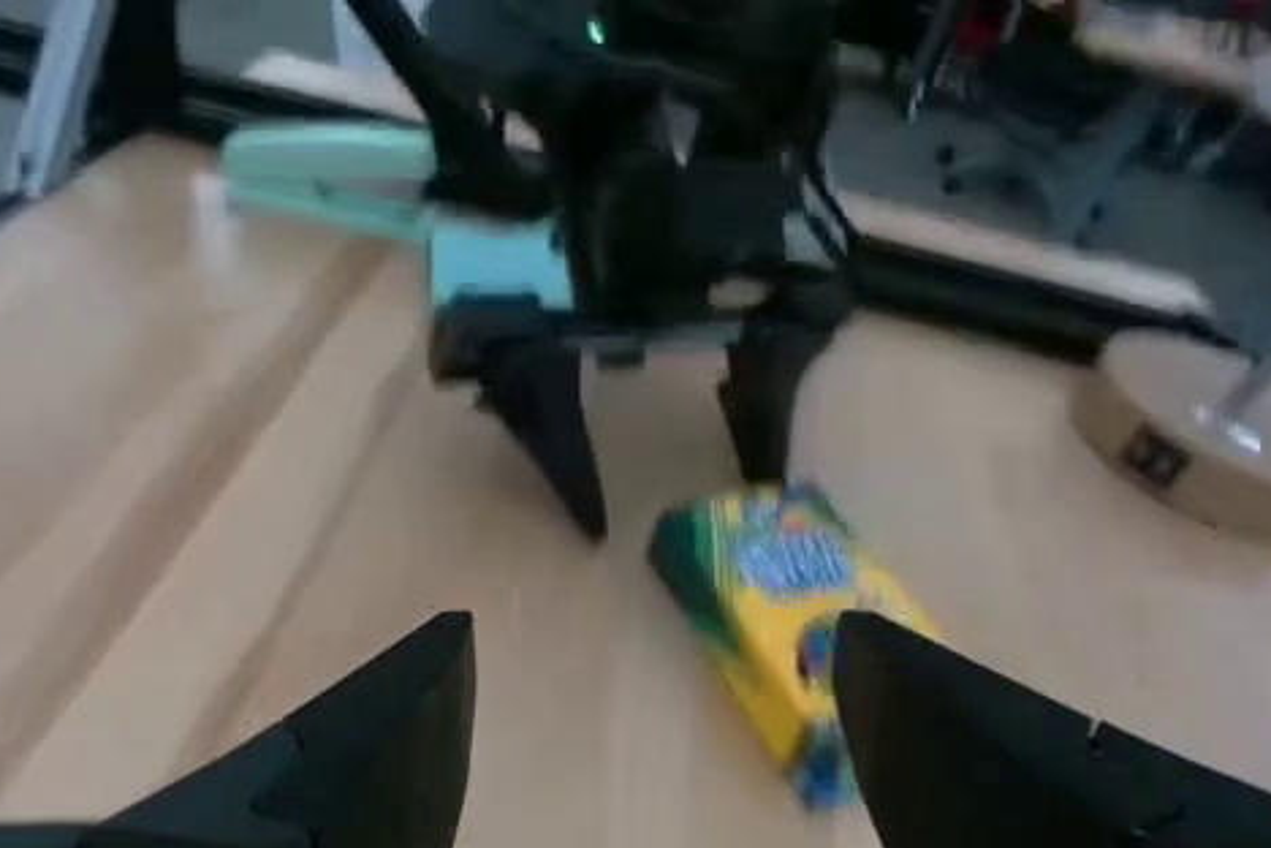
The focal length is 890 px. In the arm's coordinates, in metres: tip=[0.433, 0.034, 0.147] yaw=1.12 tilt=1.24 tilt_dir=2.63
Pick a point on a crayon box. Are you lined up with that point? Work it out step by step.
Crayon box: at (783, 612)
Going straight down, the gripper lands: below the image
Offset right in the image ≈ 0.083 m
Offset up in the image ≈ 0.130 m
Image right, in the arm's axes = (cos(yaw), sin(yaw)) = (cos(1.12), sin(1.12)) = (0.436, 0.900)
Image up, in the arm's axes = (-sin(yaw), cos(yaw)) = (-0.900, 0.436)
Move = offset right · image right + offset up · image up = 0.083 · (0.436, 0.900) + 0.130 · (-0.900, 0.436) = (-0.081, 0.131) m
Target = tip + move = (0.433, 0.034) + (-0.081, 0.131) = (0.352, 0.165) m
Distance to move = √((-0.081)² + 0.131²) = 0.154 m
Lined up (within 0.02 m)? 0.154 ≥ 0.02, so no
